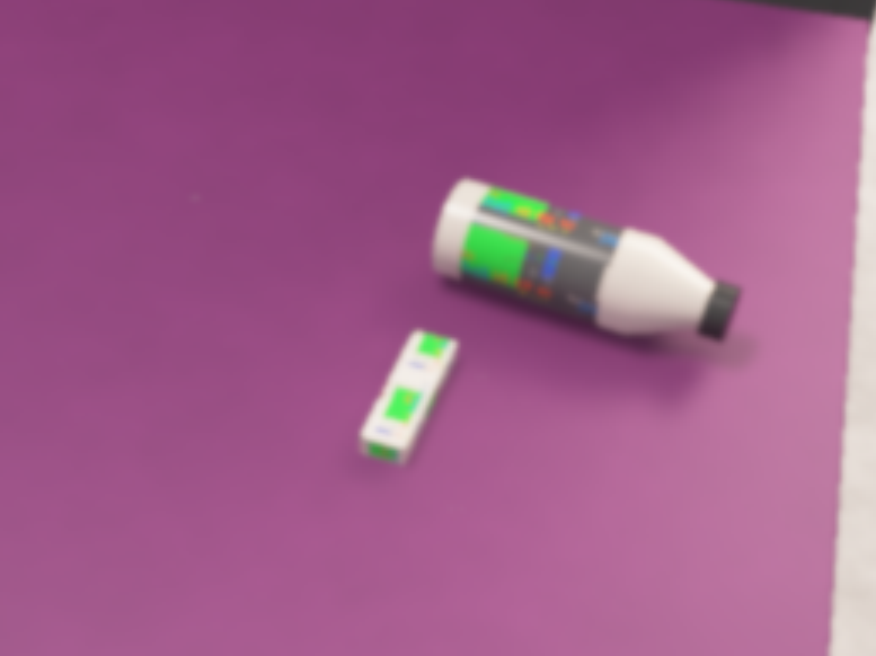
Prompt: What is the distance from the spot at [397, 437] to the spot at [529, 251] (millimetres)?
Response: 132 millimeters

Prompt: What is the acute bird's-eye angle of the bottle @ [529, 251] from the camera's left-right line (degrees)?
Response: 23 degrees

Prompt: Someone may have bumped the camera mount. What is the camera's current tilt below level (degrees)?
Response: 41 degrees

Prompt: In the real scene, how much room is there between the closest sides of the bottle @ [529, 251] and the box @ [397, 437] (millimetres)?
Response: 46 millimeters

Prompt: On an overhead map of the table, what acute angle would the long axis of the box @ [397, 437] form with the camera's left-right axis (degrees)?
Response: 72 degrees

